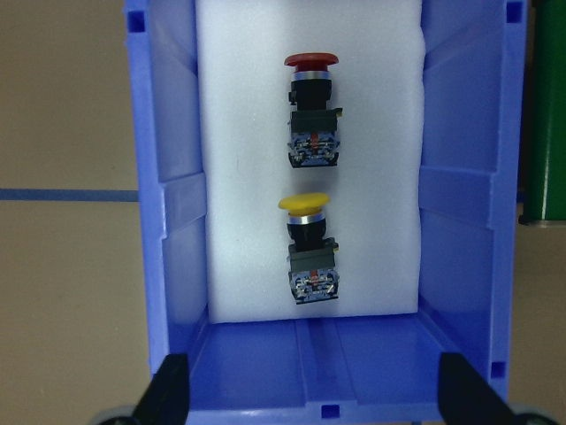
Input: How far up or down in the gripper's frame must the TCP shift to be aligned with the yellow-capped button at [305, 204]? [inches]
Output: up: 2.0 inches
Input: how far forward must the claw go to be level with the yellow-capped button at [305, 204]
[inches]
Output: about 4.6 inches
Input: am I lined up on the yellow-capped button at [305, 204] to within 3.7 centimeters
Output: nope
